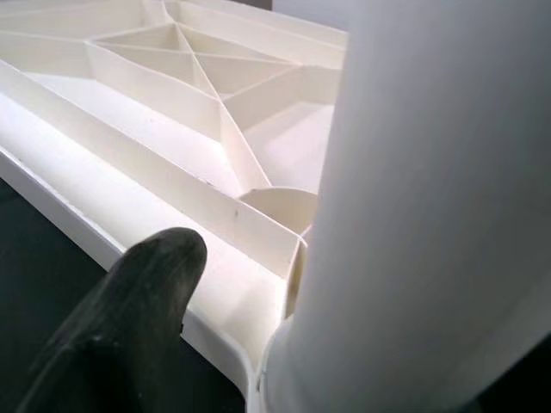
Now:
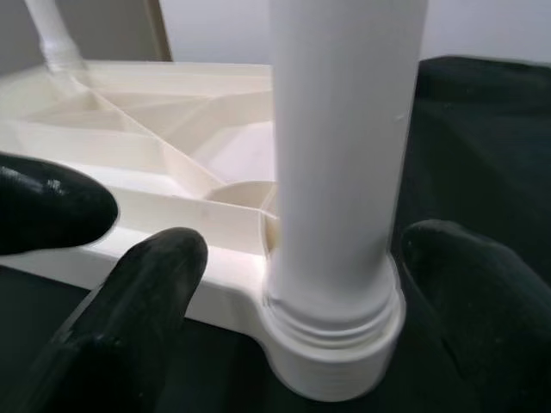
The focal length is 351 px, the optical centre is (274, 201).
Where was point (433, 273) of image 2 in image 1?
out of view
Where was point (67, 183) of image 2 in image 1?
moved
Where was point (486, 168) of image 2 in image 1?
out of view
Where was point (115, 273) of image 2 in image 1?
on the gripper
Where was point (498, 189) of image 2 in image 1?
out of view
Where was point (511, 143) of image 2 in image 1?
out of view
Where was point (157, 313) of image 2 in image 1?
on the gripper
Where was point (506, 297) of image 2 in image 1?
on the gripper
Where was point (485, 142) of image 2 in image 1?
out of view
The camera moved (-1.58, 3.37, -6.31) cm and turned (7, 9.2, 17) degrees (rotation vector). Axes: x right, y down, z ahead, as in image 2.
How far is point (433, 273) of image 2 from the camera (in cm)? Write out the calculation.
In image 1: out of view, so can't triangulate
Depth ≈ 8.4 cm
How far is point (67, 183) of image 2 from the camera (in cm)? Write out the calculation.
In image 1: it moved, so can't triangulate
Depth ≈ 8.0 cm
